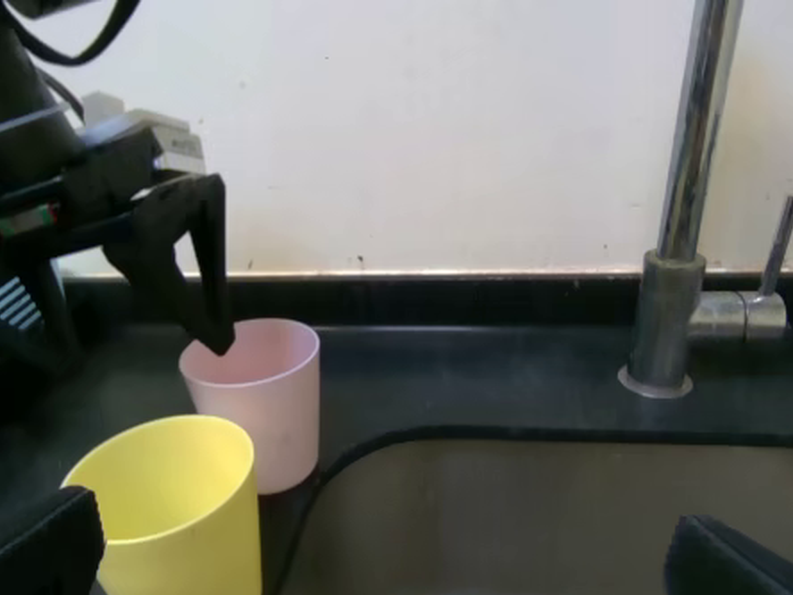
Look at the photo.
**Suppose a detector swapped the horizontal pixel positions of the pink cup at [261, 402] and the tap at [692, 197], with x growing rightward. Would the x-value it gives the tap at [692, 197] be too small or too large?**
too small

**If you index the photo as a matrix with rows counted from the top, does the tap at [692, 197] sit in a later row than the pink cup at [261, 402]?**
no

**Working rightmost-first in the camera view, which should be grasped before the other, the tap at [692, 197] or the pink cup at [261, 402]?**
the tap

